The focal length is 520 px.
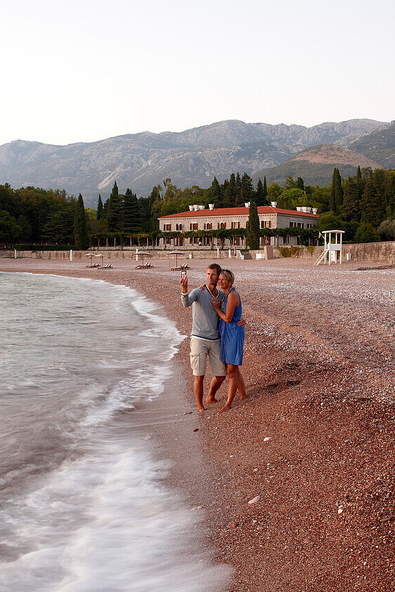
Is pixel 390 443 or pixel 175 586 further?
pixel 390 443

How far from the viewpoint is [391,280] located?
21913mm

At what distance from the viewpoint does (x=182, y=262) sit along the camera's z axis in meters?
55.1

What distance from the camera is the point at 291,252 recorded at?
51.7 metres

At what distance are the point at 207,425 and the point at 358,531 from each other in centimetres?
304

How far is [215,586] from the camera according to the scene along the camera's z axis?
11.2ft

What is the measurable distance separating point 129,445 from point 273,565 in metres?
3.21

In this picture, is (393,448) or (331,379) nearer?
(393,448)

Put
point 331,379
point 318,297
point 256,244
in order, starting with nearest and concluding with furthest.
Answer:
point 331,379
point 318,297
point 256,244

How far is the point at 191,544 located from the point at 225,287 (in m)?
3.03

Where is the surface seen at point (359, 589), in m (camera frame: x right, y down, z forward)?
(0.94, 1.69, 2.96)

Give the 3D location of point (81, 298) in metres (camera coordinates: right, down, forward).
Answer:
(-6.04, 0.13, 27.04)

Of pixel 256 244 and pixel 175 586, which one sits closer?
pixel 175 586

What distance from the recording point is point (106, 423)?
7230 mm

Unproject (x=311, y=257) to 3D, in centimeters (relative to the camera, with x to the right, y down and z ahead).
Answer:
(1056, -356, 4764)

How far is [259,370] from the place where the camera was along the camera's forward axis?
25.8 feet

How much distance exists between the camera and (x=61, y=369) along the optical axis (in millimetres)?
10907

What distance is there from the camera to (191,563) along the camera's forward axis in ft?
12.3

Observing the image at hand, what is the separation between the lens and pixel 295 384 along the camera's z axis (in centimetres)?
679

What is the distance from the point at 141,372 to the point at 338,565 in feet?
22.9

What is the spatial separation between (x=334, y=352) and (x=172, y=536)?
450cm

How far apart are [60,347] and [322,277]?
16.4 meters

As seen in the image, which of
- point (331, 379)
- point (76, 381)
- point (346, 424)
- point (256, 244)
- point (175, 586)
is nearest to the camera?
point (175, 586)
